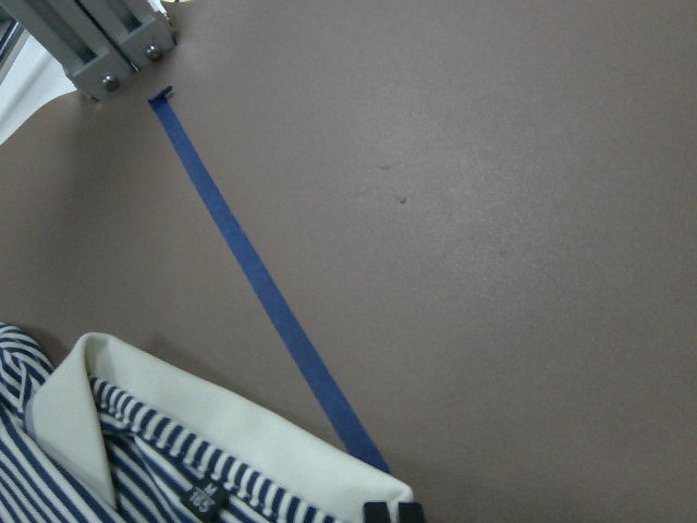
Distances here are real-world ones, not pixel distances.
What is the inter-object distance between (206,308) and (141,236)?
0.064m

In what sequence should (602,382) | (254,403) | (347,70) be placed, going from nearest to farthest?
(602,382), (254,403), (347,70)

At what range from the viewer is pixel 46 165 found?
0.312 m

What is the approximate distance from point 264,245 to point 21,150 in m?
0.203

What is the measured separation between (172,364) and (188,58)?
0.197 metres

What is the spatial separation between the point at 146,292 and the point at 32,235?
0.097m

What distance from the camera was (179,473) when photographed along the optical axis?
7.57 inches

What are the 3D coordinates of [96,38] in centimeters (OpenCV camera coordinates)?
(-14.6, -12.7, 28.8)

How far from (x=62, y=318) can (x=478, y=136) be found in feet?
0.738

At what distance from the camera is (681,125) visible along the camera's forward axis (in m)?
0.207

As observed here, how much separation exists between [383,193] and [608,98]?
0.351ft

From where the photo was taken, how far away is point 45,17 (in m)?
0.269

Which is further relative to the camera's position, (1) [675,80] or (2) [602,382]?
(1) [675,80]

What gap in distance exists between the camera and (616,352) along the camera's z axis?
178 mm

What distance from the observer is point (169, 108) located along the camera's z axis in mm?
302

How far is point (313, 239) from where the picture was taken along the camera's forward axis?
0.234 metres

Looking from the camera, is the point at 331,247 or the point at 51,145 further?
the point at 51,145

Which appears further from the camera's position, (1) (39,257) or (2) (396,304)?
(1) (39,257)

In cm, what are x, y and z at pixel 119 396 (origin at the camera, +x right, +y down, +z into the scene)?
(-9.6, 5.7, 20.9)

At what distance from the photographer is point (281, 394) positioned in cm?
20.6

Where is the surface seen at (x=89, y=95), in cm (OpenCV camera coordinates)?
(-16.4, -10.4, 31.7)

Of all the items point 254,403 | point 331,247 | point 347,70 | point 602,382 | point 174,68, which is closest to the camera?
point 602,382

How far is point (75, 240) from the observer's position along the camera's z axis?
0.912 ft
